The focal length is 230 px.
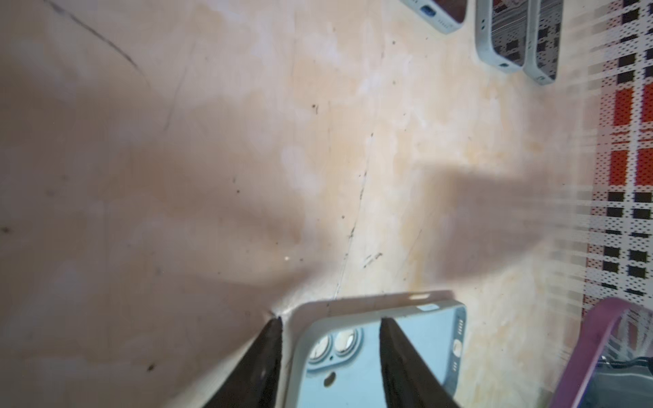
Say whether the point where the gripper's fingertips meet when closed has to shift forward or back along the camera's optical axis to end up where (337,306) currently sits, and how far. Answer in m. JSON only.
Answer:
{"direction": "forward", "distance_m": 0.029}

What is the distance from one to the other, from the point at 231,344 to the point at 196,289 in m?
0.027

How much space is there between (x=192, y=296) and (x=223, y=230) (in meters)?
0.025

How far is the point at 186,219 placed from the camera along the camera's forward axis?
0.083m

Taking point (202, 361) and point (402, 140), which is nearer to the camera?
point (202, 361)

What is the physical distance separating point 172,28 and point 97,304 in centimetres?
8.7

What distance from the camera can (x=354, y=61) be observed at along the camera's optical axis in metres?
0.120

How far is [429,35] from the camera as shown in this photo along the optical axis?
15.1cm

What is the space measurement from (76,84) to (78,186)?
0.028 m

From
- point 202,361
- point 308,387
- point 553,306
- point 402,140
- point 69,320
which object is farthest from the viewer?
point 553,306

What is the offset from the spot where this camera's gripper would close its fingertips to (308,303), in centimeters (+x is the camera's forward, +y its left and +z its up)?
(1.9, 1.1, 0.4)

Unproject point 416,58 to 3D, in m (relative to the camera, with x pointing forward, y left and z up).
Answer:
(0.146, -0.054, 0.085)

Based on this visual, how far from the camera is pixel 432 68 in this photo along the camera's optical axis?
15.6 centimetres

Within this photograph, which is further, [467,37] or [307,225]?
[467,37]

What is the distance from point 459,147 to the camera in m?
0.179

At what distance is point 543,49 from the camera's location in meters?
0.238

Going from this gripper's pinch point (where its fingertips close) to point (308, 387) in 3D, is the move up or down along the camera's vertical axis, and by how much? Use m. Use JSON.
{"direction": "down", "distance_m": 0.036}

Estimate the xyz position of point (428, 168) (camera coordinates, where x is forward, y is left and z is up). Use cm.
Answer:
(15.9, -6.6, 2.1)

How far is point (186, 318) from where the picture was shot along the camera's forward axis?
0.279ft

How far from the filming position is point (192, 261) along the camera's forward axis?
8.5cm

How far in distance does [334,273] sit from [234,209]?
0.194 ft

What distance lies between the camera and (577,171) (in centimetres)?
38.1

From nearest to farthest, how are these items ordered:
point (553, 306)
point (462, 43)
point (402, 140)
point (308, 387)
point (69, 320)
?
point (69, 320) → point (308, 387) → point (402, 140) → point (462, 43) → point (553, 306)

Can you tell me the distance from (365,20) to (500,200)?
0.202 m

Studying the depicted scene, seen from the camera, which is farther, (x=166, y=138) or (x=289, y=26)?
(x=289, y=26)

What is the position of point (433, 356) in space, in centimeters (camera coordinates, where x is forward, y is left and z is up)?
(17.6, -7.8, -11.1)

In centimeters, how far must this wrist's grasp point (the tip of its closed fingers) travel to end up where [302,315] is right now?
2.2
